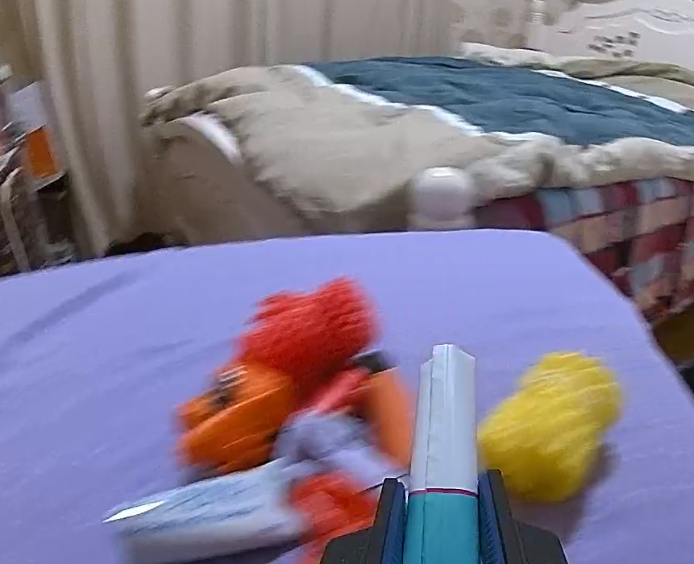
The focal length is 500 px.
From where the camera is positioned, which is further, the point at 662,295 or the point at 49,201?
the point at 49,201

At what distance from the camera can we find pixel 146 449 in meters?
0.238

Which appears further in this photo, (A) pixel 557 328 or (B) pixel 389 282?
(B) pixel 389 282

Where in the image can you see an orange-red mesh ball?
[313,329]

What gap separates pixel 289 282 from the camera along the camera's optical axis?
37.9 centimetres

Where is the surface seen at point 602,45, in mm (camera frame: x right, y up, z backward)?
(1179, 1246, -2029)

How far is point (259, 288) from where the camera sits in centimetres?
37.5

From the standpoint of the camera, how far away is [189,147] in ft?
4.178

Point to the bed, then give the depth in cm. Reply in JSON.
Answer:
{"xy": [514, 135], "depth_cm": 58.6}

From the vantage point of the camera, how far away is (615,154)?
2.171 feet

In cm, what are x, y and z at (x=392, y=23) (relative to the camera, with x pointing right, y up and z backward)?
(16.5, 128.3, -219.8)

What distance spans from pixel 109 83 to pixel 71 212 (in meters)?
0.505

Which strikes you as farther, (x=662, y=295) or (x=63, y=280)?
(x=662, y=295)

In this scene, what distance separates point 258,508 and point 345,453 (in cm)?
4.3

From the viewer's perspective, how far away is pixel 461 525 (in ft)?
0.313

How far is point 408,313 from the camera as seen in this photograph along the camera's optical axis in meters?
0.331

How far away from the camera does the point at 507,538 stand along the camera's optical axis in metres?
0.081

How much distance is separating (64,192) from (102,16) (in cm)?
67.8

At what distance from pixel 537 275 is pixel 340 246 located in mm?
166
